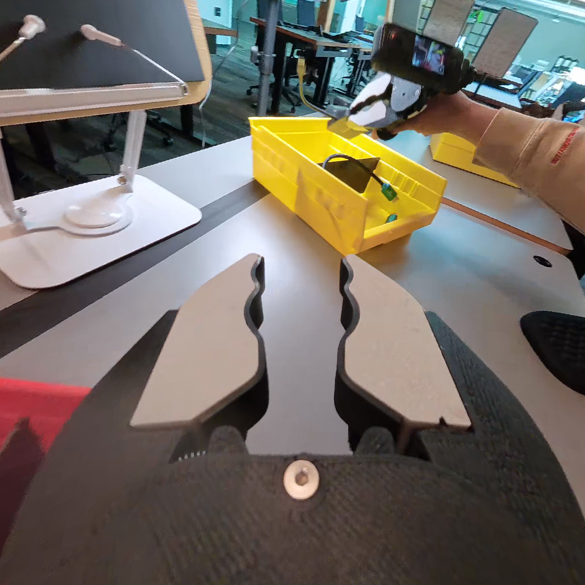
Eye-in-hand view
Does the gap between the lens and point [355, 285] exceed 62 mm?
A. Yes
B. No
A
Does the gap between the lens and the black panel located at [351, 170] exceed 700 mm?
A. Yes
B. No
B
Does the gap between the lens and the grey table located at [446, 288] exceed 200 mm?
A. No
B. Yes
B
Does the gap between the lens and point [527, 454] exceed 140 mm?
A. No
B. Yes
A
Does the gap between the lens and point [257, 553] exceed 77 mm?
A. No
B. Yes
A
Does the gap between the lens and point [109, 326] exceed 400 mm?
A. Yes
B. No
B
